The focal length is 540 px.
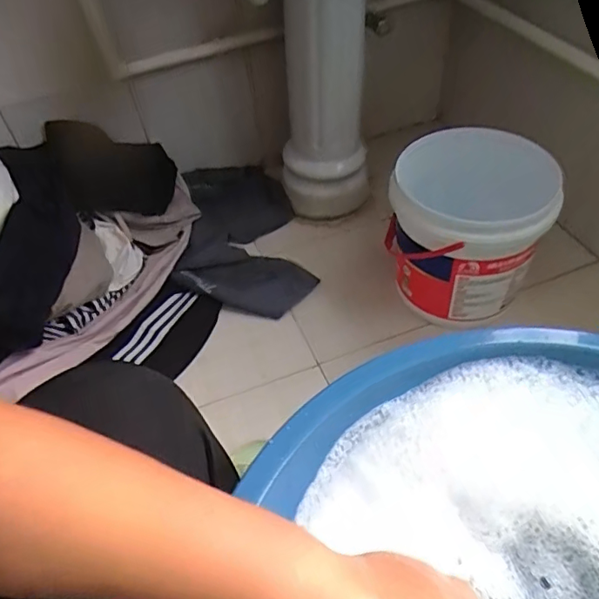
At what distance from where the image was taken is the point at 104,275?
1019mm

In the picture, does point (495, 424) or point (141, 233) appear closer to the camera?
point (495, 424)

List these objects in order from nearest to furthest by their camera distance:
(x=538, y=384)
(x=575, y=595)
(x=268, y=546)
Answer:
1. (x=268, y=546)
2. (x=575, y=595)
3. (x=538, y=384)

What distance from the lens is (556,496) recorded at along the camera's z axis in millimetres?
397

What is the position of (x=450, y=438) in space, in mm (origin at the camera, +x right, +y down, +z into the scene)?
(113, 104, 406)

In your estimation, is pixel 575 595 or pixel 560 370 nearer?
pixel 575 595

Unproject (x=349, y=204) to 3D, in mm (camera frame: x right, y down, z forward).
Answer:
(111, -211, 1204)

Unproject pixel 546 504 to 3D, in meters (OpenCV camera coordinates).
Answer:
(0.179, 0.149, 0.394)

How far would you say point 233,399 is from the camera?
932 millimetres

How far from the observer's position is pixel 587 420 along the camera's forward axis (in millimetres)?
423

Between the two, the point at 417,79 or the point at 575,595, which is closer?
the point at 575,595

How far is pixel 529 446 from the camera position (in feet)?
1.34

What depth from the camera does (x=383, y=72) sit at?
114.7 centimetres

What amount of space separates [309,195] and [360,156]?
13.4 centimetres

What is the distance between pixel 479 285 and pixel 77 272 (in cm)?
69.7

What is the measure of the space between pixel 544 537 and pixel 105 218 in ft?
2.88

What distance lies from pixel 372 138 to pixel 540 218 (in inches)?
21.72

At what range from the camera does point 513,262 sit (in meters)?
0.86

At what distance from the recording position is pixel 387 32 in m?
1.08

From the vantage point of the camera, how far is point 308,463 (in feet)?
1.34

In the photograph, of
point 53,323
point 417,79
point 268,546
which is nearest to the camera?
point 268,546

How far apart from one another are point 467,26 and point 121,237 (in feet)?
2.90

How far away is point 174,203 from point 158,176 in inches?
3.04
